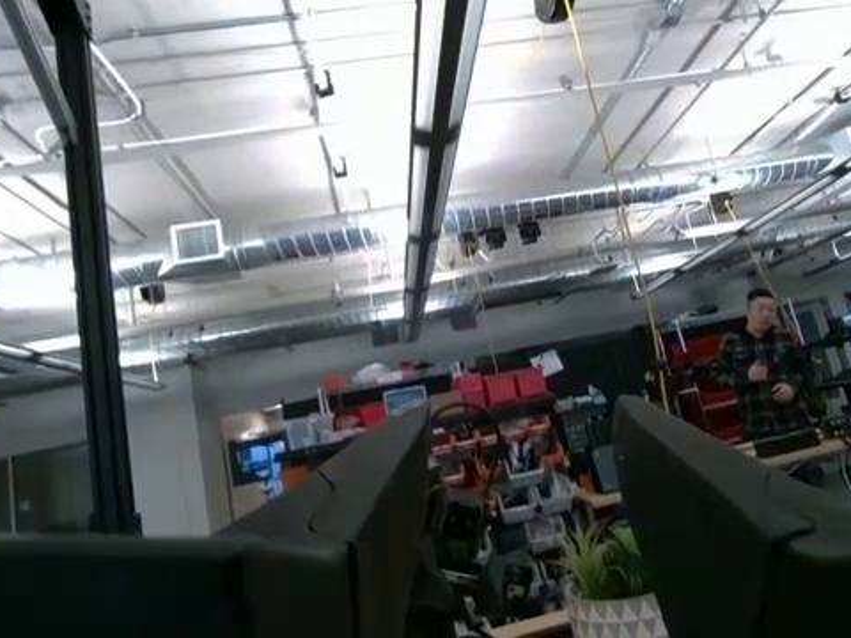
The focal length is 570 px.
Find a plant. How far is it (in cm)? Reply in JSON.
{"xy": [603, 564], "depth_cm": 57.5}
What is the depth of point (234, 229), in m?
3.935
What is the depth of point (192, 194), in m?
3.617
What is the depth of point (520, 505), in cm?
230.0
